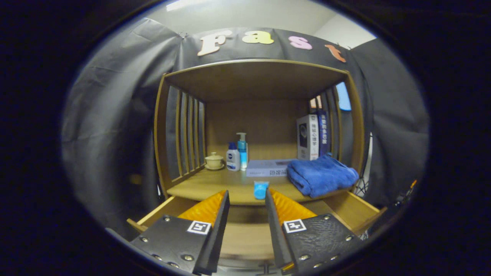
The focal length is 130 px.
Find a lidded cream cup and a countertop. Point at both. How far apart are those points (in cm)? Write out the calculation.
Lidded cream cup: at (214, 161), depth ≈ 51.8 cm
Countertop: at (215, 186), depth ≈ 35.6 cm
Gap across the image ≈ 7.6 cm
Depth gap = 51.8 - 35.6 = 16.2 cm
Total distance = √(gap across the image² + depth gap²) = √(7.6² + 16.2²) = 17.9 cm
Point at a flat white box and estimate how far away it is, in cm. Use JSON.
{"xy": [267, 168], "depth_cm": 44.1}
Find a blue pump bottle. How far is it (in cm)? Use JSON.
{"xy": [242, 150], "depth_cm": 52.9}
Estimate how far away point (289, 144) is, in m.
0.60
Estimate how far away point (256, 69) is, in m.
0.30
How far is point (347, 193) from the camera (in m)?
0.24
